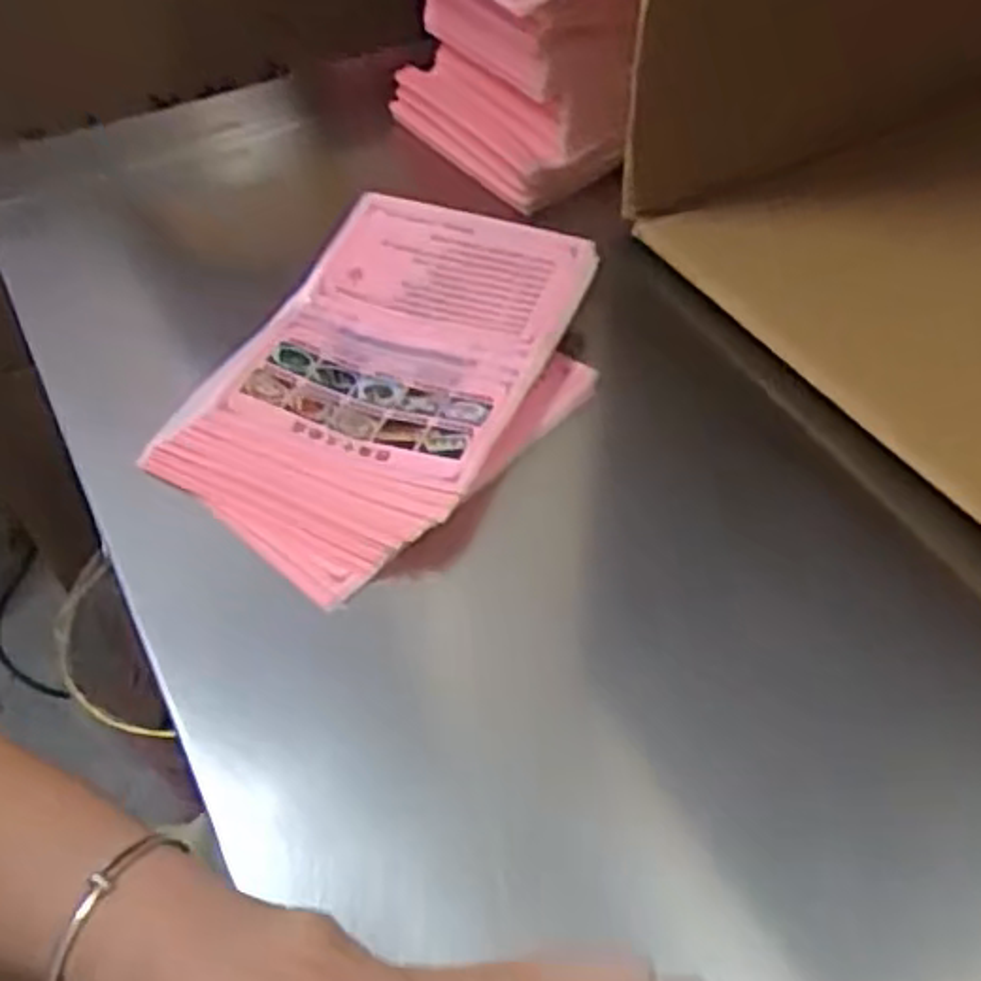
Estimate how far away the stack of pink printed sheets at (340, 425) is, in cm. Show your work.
Edge pixels: (586, 238), (287, 580)
Real size: about 20.5 cm
Size in the image = sqrt((586 - 287)^2 + (580 - 238)^2) = 454 px
Focal length: about 1050 px
Distance = focal length * real size / size in the image = 1050 * 20.5 / 454 = 47.4 cm
